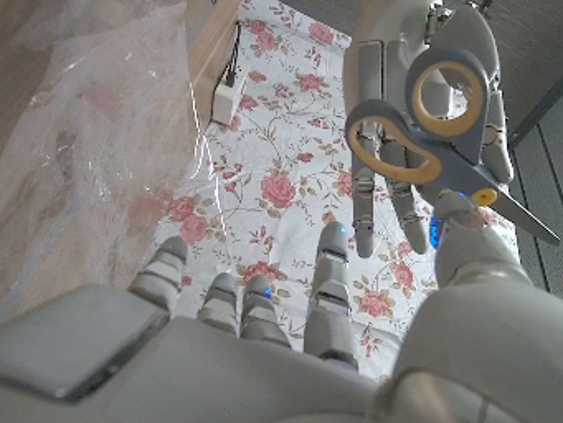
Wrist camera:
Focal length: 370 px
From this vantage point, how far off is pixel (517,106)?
80.3 inches from the camera.
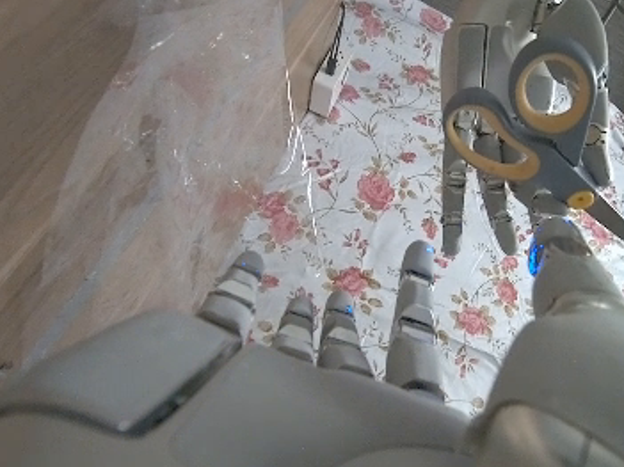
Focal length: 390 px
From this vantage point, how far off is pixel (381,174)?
33.1 inches from the camera.
